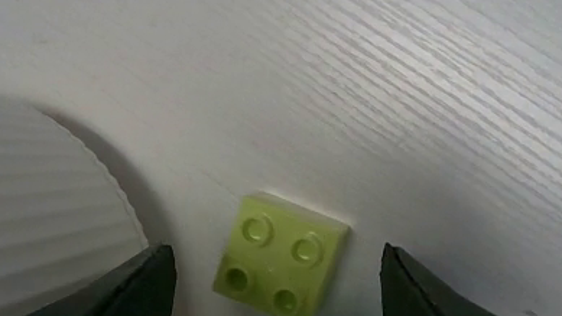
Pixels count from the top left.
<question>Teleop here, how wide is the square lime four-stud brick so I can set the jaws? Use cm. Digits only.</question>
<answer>3.4</answer>
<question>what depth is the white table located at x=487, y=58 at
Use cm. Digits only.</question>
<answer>16.9</answer>
